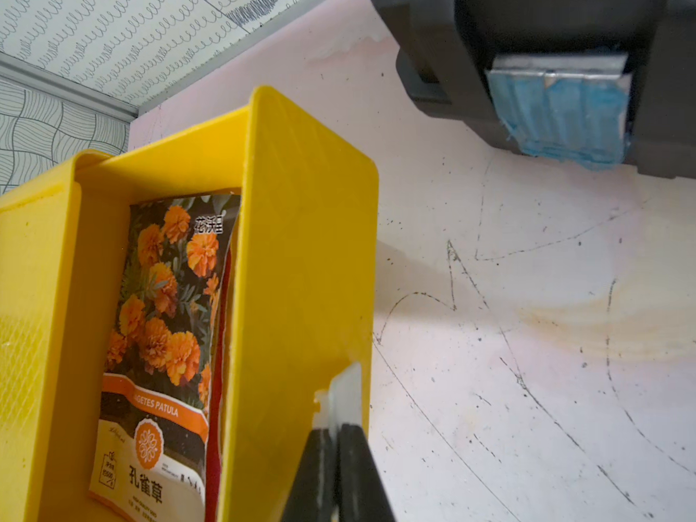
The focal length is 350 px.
[request] Which object lies further away from the lens, pixel (27,246) or the black toolbox at pixel (647,22)?
[reply] Pixel (27,246).
[request] Which is at a greater distance from the camera, pixel (117,324) or pixel (266,377)?
[reply] Pixel (117,324).
[request] which one closer to camera, the orange-marigold packet at pixel (165,319) or pixel (393,394)?
[reply] The orange-marigold packet at pixel (165,319).
[request] Depth to pixel (497,257), please.
[reply] 25.6 centimetres.
[request] Estimate the camera's range to pixel (443,219).
[reply] 28.3 centimetres.
[request] What's the camera's distance to pixel (471,274)?
[reply] 26.6 centimetres.
[request] How far apart, point to point, are pixel (471,274) and the orange-marigold packet at pixel (165,319)?
[reply] 20.7 centimetres.
